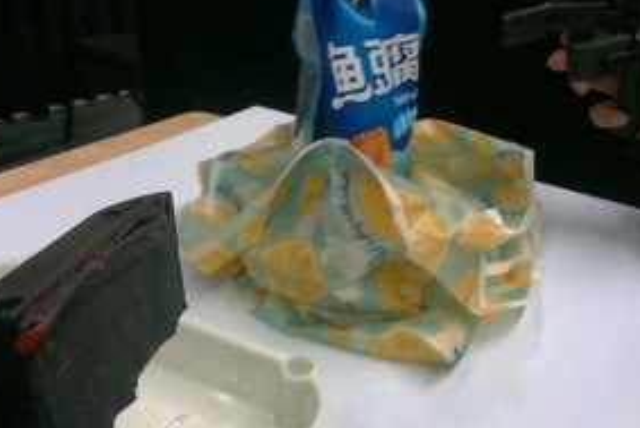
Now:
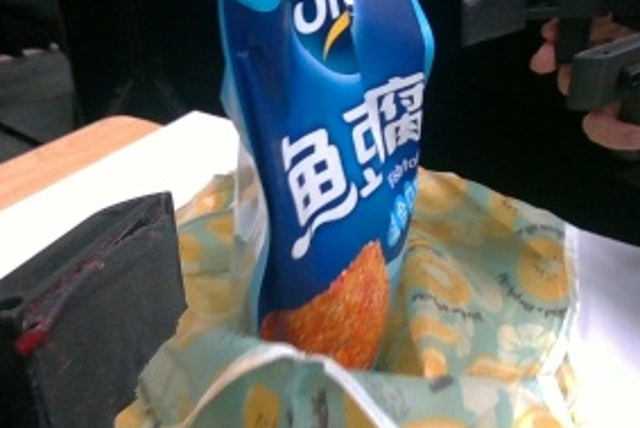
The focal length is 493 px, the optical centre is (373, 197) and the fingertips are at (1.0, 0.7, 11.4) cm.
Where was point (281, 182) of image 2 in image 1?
[328, 61]
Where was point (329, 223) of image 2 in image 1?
[353, 101]
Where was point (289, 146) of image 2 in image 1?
[332, 48]
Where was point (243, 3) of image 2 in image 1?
out of view
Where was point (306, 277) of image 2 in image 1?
[340, 123]
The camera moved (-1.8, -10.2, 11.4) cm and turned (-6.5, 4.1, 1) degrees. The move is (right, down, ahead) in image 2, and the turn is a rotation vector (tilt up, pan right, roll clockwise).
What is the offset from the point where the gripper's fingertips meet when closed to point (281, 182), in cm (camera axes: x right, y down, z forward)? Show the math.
In image 1: (328, 61)
Lens distortion: small
Without the rotation = (328, 61) rotated by (6.5, -4.1, -1) degrees = (287, -2)
Shift in y = -2 - 182 = -184 px
Pixels from centre = -2 - 197 = -199 px
Depth = (focal length * move down - pixels from centre * move ahead) / shift = (493 * (-10.2) - (-199) * 11.4) / (-184) = (-5028.6 - (-2268.6)) / (-184) = -2760 / (-184) = 15.0 cm
Right of the camera = (x - centre x) * depth / focal length = (281 - 373) * 15.0 / 493 = -2.8 cm
Down from the camera = (y - centre y) * depth / focal length = (182 - 197) * 15.0 / 493 = -0.5 cm
Offset = (right, down, depth) - fingertips = (-2.8, -0.5, 15.0) - (1.0, 0.7, 11.4) = (-3.8, -1.2, 3.6) cm
Would the fingertips close on that exact spot? no
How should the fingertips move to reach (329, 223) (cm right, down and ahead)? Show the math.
In image 1: (353, 101)
Lens distortion: small
Without the rotation = (353, 101) rotated by (6.5, -4.1, -1) degrees = (314, 41)
Shift in y = 41 - 223 = -182 px
Pixels from centre = 41 - 197 = -156 px
Depth = (focal length * move down - pixels from centre * move ahead) / shift = (493 * (-10.2) - (-156) * 11.4) / (-182) = (-5028.6 - (-1778.4)) / (-182) = -3250.2 / (-182) = 17.9 cm
Right of the camera = (x - centre x) * depth / focal length = (329 - 373) * 17.9 / 493 = -1.6 cm
Down from the camera = (y - centre y) * depth / focal length = (223 - 197) * 17.9 / 493 = 0.9 cm
Offset = (right, down, depth) - fingertips = (-1.6, 0.9, 17.9) - (1.0, 0.7, 11.4) = (-2.6, 0.2, 6.5) cm
Would the fingertips close on that exact spot? no
